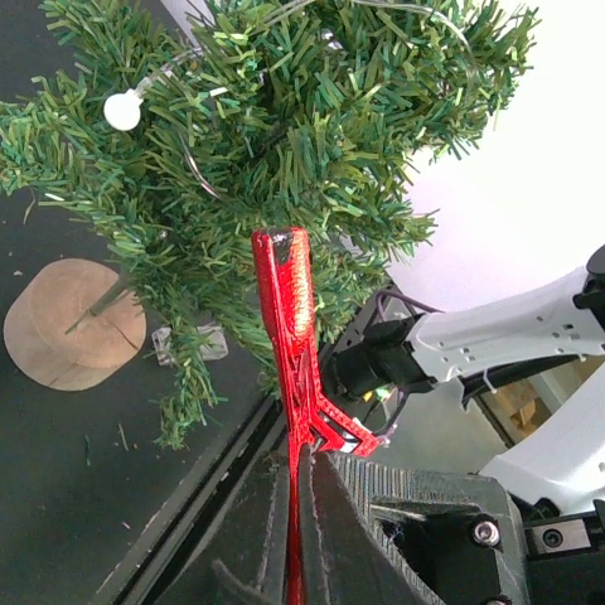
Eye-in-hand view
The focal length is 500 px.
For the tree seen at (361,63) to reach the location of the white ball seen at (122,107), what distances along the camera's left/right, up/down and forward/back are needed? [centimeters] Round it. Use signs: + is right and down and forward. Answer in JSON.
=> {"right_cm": -10, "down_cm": 2, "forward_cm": 0}
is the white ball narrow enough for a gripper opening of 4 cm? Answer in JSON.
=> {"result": true}
